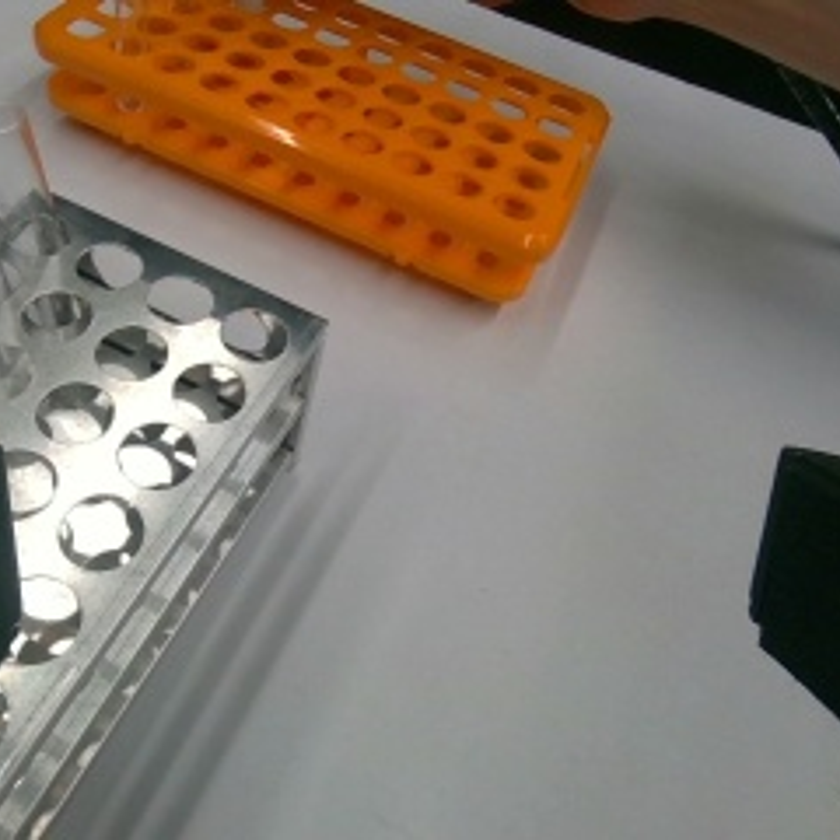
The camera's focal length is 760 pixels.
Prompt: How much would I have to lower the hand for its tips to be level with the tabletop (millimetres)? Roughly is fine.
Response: 139 millimeters

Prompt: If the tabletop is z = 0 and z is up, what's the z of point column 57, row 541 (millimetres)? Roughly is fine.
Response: 75 millimeters

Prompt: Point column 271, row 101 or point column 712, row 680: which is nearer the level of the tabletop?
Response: point column 712, row 680

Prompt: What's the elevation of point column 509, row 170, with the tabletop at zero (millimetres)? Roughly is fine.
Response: 47 millimeters

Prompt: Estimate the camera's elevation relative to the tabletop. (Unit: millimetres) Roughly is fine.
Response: 234 millimeters

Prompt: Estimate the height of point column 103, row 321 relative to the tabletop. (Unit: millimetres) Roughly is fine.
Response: 75 millimeters

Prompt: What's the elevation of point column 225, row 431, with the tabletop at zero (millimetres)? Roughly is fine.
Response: 74 millimeters

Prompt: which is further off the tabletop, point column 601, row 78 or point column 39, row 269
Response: point column 39, row 269

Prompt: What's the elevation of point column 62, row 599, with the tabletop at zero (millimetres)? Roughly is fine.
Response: 74 millimeters

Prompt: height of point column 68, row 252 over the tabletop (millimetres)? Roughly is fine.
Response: 74 millimeters

